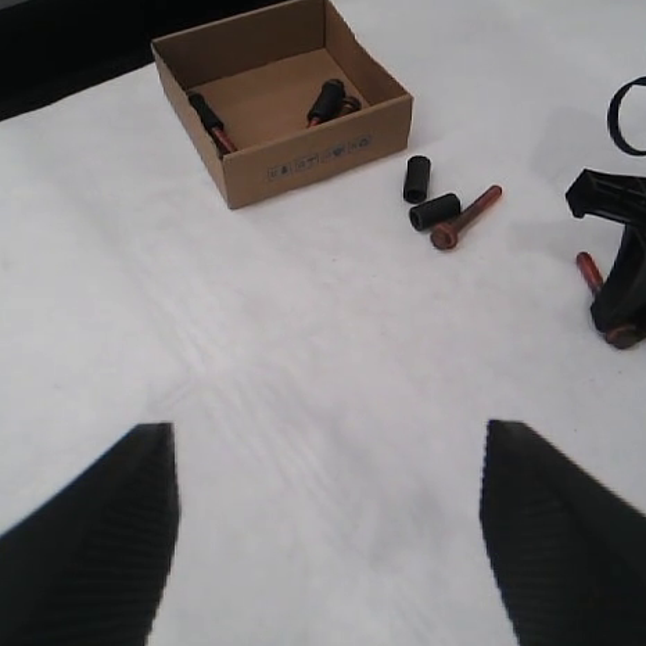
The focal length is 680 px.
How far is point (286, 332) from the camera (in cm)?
44.8
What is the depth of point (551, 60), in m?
0.603
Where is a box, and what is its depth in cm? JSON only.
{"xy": [309, 162], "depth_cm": 50.2}
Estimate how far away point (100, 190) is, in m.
0.521
